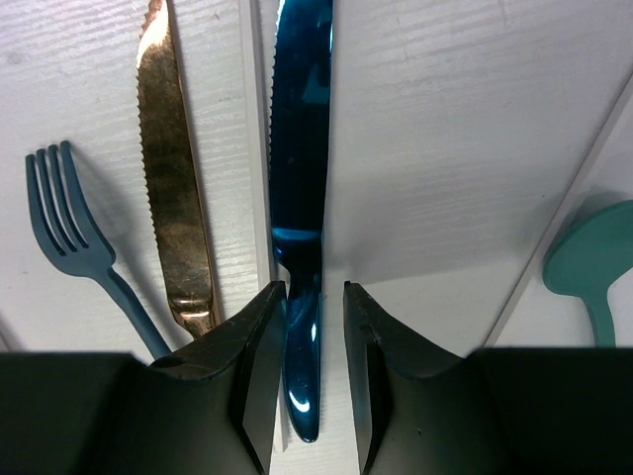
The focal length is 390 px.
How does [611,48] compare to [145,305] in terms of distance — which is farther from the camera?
[145,305]

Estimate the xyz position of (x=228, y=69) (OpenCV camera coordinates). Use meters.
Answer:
(-0.027, -0.053, 0.123)

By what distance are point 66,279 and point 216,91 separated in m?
0.10

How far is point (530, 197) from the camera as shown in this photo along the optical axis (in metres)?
0.14

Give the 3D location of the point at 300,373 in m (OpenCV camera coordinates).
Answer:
(-0.006, 0.060, 0.170)

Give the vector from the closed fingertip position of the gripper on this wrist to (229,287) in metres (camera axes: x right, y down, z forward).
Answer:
(-0.034, 0.000, 0.008)

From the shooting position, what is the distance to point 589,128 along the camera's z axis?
127 millimetres

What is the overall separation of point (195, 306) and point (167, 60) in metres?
0.09

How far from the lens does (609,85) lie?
4.79 inches

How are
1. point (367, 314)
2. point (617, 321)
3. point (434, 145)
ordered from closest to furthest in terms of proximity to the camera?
1. point (367, 314)
2. point (434, 145)
3. point (617, 321)

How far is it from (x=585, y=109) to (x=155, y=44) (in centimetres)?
13.8

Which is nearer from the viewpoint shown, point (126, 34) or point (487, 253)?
point (126, 34)

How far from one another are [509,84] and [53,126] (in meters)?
0.15

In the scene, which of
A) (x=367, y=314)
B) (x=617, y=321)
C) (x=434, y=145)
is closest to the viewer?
(x=367, y=314)

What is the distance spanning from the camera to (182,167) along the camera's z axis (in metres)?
0.14

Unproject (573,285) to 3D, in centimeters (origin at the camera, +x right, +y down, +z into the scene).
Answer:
(9.7, 1.8, 14.3)

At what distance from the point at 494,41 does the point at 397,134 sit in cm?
3.9

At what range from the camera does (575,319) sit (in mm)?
159

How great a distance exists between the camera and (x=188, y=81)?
0.12 m

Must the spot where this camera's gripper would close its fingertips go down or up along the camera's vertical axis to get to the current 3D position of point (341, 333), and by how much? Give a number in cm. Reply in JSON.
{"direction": "down", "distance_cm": 2.1}

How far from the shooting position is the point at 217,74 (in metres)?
0.12

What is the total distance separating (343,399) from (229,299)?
74 mm

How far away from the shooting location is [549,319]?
0.16 m

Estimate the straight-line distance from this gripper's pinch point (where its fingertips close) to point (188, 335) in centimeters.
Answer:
6.1

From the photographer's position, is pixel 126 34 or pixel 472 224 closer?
pixel 126 34

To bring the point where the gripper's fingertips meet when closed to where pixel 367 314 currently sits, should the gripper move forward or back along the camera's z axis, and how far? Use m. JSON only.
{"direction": "back", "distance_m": 0.044}

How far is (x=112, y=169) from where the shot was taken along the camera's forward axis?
138 millimetres
